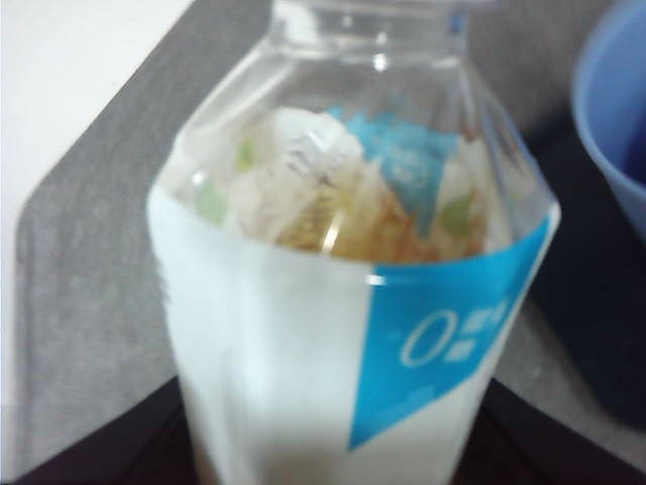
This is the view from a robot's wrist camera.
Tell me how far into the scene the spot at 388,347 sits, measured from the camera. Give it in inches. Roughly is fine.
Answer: approx. 5 in
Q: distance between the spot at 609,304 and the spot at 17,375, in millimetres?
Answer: approx. 653 mm
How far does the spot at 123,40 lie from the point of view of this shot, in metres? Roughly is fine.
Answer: approx. 0.56 m
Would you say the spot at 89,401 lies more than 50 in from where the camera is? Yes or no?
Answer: no
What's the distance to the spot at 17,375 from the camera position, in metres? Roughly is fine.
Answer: approx. 0.58 m
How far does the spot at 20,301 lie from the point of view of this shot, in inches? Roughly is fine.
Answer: approx. 25 in
